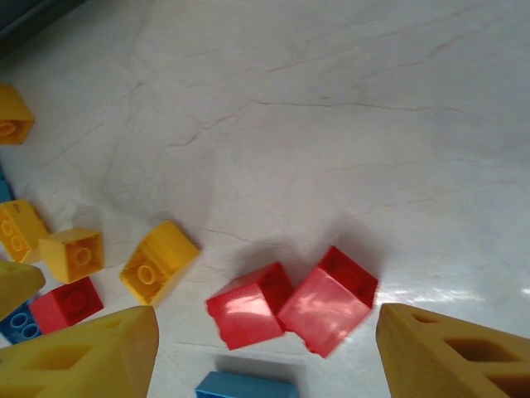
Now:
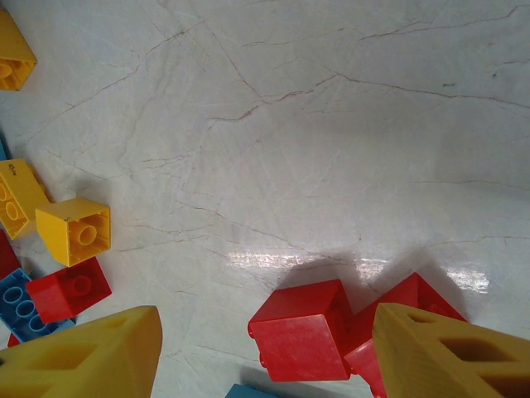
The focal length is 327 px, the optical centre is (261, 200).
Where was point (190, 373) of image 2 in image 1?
[175, 371]
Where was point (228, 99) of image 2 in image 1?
[178, 129]
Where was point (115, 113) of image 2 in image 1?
[96, 151]
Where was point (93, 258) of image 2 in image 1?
[87, 277]
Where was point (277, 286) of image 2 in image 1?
[233, 276]
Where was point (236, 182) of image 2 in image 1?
[192, 193]
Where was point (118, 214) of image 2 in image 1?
[104, 235]
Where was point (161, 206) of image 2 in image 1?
[137, 222]
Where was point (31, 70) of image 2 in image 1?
[30, 127]
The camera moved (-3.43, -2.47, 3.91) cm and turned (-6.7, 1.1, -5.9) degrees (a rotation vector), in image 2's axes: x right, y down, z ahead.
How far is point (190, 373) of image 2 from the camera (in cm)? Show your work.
Match in image 1: (175, 371)
Lens distortion: small
With the camera's turn undone = (175, 371) rotated by (6.7, -1.1, 5.9) degrees = (158, 316)
Parallax in y = 316 - 373 = -57 px
Pixels from centre = 316 - 200 = 116 px
Depth = (focal length × move down - pixels from centre × move ahead) / parallax = (327 × (-2.47) - 116 × 3.91) / (-57) = (-807.69 - 453.56) / (-57) = -1261.25 / (-57) = 22.1 cm
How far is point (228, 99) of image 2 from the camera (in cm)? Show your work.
Match in image 1: (178, 129)
Lens distortion: small
With the camera's turn undone = (178, 129) rotated by (6.7, -1.1, 5.9) degrees = (178, 78)
Parallax in x = 178 - 228 = -50 px
Pixels from centre = 178 - 261 = -83 px
Depth = (focal length × move right - pixels from centre × move ahead) / parallax = (327 × (-3.43) - (-83) × 3.91) / (-50) = (-1121.61 - (-324.53)) / (-50) = -797.08 / (-50) = 15.9 cm
